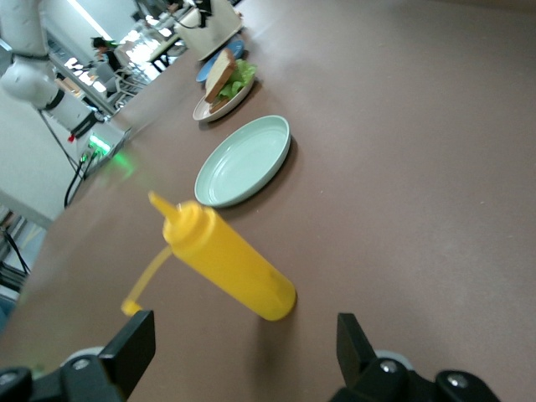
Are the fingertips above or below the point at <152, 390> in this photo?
Above.

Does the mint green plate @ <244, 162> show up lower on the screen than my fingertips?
No.

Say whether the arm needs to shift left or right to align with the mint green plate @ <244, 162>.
Left.

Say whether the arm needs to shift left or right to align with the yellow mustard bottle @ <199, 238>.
Left.

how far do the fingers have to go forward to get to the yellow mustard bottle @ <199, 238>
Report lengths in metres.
0.090 m.

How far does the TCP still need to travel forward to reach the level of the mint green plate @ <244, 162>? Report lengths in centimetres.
41.1 cm.

